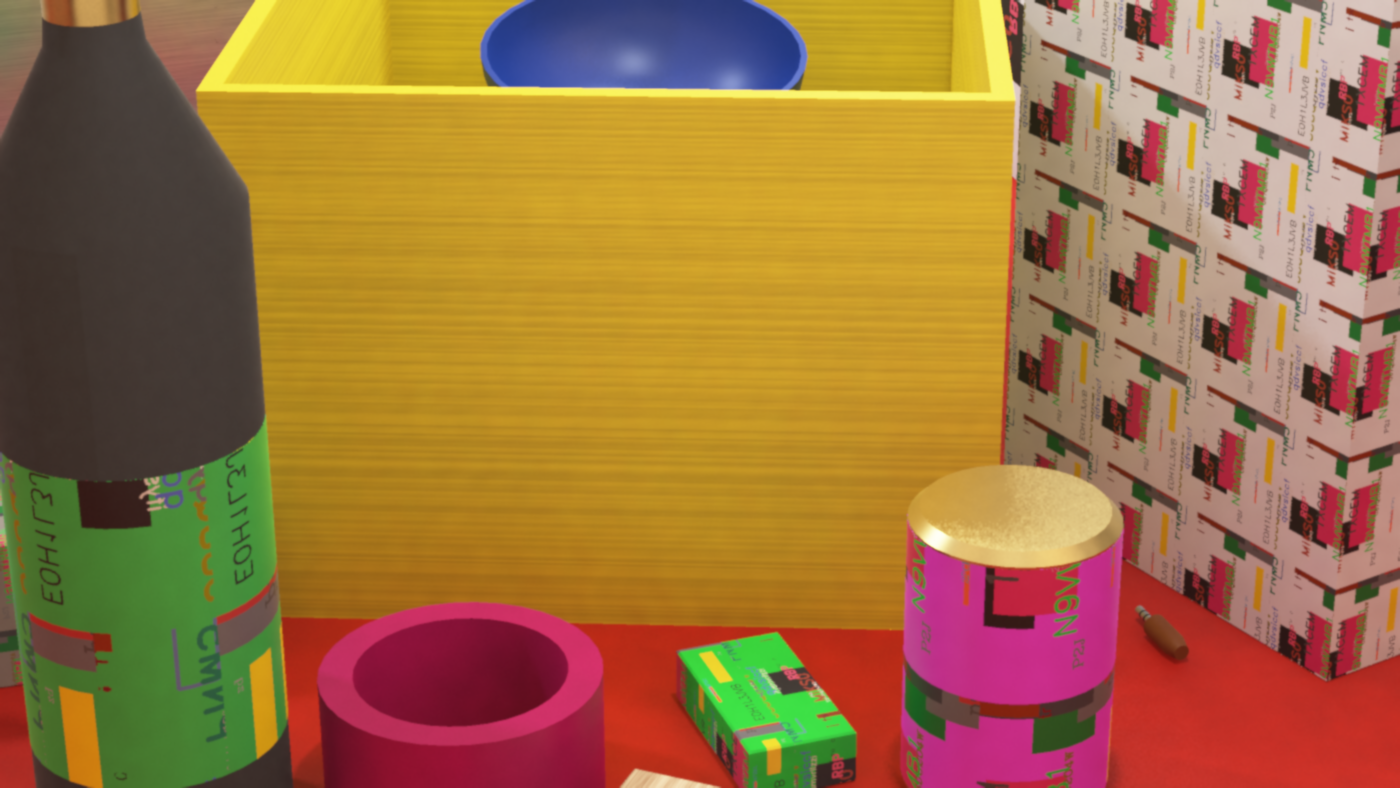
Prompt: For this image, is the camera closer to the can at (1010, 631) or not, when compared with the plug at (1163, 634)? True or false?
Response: true

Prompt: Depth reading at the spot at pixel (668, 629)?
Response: 113.2 centimetres

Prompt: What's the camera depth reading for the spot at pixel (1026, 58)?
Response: 116.2 centimetres

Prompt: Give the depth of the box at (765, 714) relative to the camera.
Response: 103.2 centimetres

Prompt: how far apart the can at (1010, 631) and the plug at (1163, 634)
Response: 16.5 centimetres

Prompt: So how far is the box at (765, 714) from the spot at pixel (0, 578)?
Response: 29.3 centimetres

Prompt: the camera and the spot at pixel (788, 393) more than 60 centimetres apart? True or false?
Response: true

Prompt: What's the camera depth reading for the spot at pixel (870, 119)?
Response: 104.4 centimetres

